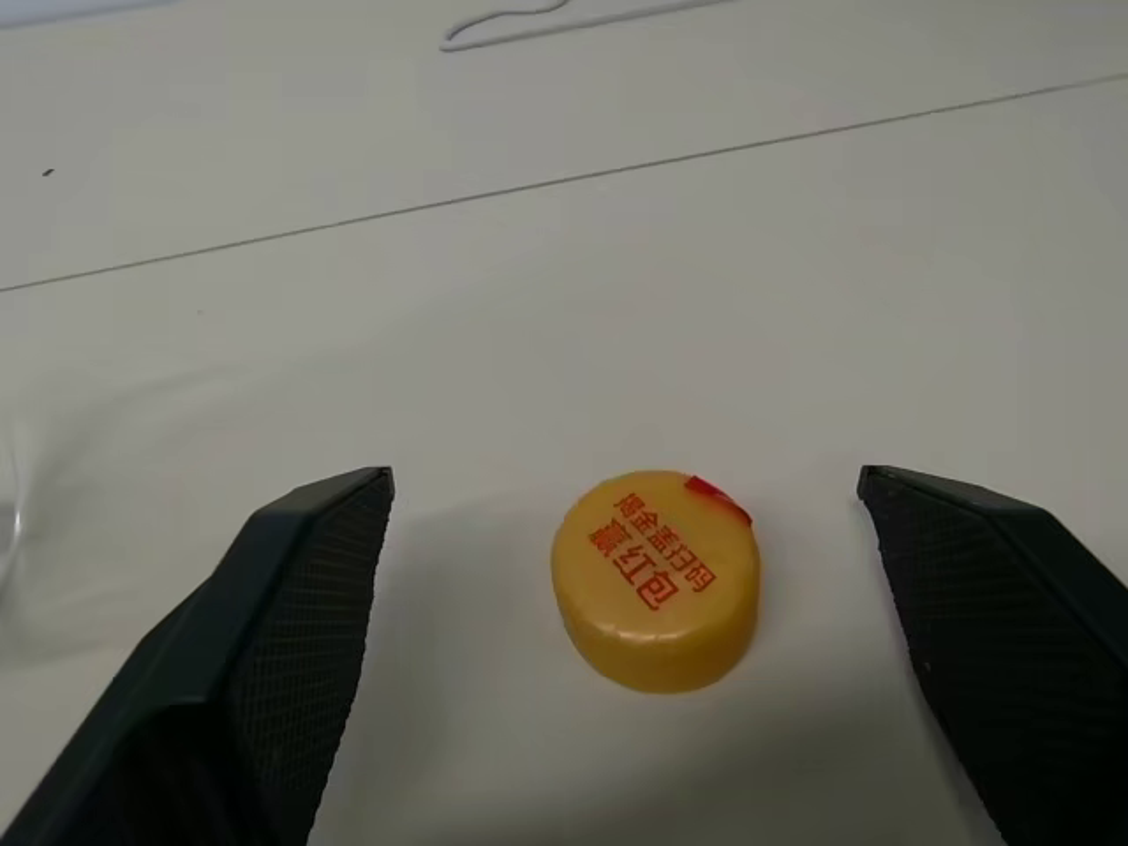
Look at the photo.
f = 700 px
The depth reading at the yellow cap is 4 inches.
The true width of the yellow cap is 1 inch.
